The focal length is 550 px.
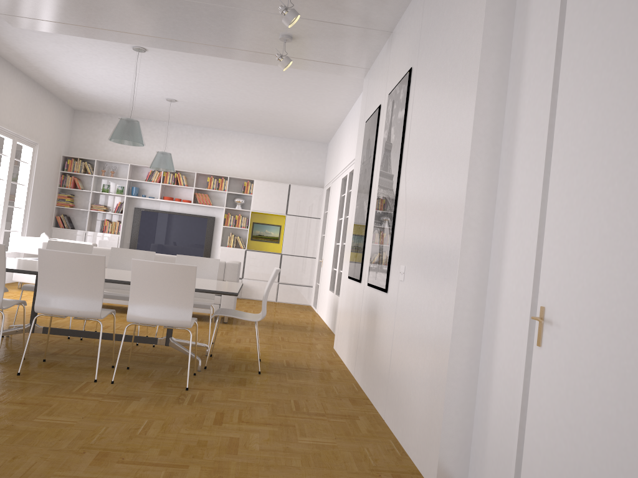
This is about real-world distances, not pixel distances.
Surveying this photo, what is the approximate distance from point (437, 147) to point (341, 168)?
5.98 metres

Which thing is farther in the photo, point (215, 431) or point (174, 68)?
point (174, 68)

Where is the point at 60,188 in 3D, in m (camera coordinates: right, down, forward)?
(-5.25, -0.78, 11.21)

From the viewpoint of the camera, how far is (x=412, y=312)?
3534 millimetres

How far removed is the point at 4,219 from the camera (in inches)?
355

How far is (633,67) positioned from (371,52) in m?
4.35

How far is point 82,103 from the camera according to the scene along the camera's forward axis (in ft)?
35.4

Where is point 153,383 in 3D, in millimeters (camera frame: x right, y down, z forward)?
(-1254, 1181, 4187)

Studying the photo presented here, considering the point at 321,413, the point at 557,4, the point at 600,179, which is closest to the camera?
the point at 600,179

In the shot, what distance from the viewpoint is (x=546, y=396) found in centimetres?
211

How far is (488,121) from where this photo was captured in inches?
112

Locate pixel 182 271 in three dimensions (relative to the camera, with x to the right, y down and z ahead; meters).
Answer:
(-1.00, 0.33, 4.07)

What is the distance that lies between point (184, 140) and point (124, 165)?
1.34 metres

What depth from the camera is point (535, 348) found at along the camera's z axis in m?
2.23

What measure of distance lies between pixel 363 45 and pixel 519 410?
4.39 meters

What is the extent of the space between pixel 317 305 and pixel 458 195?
764cm

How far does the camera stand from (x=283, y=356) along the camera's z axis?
229 inches

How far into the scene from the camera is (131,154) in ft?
38.1

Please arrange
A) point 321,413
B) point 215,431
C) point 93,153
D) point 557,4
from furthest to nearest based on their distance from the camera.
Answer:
point 93,153, point 321,413, point 215,431, point 557,4

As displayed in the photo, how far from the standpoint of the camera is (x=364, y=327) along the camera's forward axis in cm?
500

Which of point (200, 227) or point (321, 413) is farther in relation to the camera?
point (200, 227)

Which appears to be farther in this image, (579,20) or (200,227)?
(200,227)

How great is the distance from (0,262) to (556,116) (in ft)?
12.3
